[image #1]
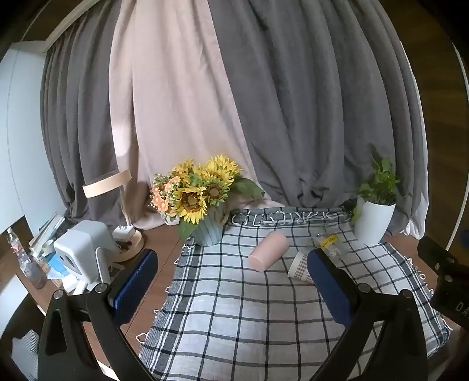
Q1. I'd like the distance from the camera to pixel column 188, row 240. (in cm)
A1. Approx. 62.3 cm.

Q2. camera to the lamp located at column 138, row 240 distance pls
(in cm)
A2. Approx. 58.8 cm.

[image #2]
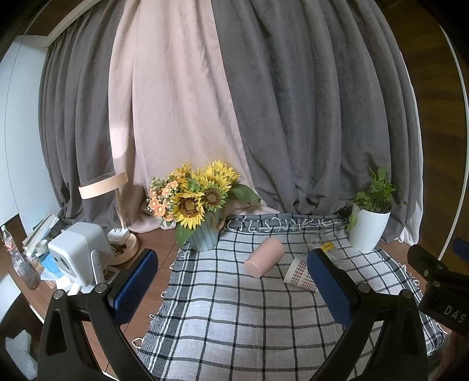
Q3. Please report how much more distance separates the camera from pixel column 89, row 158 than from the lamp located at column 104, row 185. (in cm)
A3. Approx. 15.0 cm.

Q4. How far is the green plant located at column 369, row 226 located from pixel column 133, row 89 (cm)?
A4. Approx. 92.6 cm.

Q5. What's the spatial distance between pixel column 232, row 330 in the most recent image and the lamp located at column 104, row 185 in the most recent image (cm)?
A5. Approx. 50.2 cm.

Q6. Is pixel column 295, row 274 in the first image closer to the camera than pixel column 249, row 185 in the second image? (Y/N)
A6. Y.

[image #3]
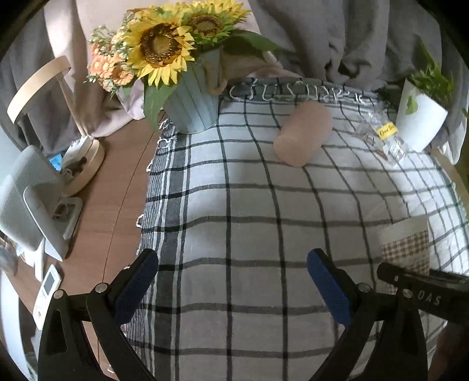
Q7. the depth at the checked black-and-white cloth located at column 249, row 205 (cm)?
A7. Approx. 23.7 cm.

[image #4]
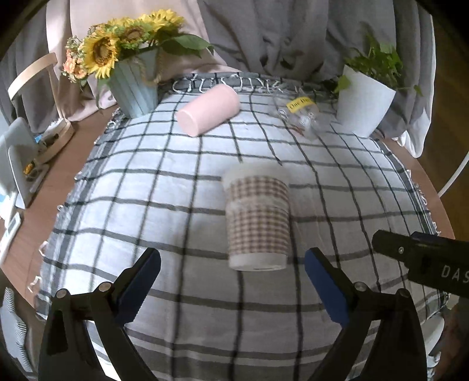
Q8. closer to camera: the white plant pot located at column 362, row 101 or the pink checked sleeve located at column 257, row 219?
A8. The pink checked sleeve.

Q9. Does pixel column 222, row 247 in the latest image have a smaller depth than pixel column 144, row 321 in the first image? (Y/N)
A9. Y.

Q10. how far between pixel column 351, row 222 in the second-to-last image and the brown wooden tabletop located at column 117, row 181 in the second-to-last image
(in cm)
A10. Approx. 41.2 cm.

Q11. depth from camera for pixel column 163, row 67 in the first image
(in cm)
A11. Approx. 46.2 cm.

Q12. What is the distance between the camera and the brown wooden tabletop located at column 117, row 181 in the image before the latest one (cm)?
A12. Approx. 31.0 cm.

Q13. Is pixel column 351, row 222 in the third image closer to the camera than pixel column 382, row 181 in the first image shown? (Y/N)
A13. Y.

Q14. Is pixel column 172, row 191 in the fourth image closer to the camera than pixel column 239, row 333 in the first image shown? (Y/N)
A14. Y.

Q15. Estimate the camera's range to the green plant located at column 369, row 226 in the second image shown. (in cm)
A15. Approx. 43.2 cm.

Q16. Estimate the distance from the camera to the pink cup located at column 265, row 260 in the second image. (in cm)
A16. Approx. 45.2 cm.

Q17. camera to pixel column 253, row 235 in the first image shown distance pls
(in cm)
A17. Approx. 61.9 cm.

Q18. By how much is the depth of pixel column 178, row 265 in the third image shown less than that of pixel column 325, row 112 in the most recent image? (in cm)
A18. 19.8 cm.

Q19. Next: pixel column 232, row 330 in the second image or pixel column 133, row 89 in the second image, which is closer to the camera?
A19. Pixel column 232, row 330 in the second image.

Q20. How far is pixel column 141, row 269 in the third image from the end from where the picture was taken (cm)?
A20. Approx. 8.3 cm.

